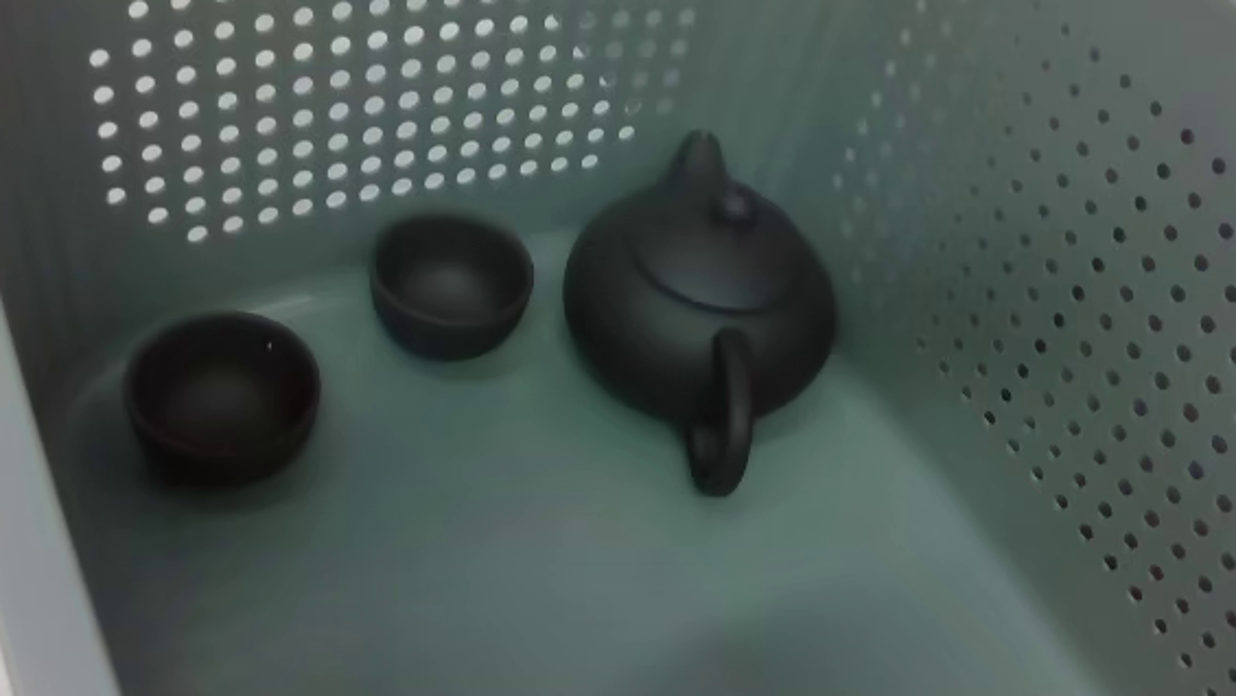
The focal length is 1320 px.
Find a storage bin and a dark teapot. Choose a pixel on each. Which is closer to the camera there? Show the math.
Storage bin: pixel (471, 655), depth ≈ 35.1 cm
Dark teapot: pixel (701, 296), depth ≈ 39.0 cm
Comparison: 35.1 < 39.0
Answer: storage bin
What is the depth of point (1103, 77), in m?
0.327
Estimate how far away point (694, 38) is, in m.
0.404
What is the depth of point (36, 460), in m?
0.172
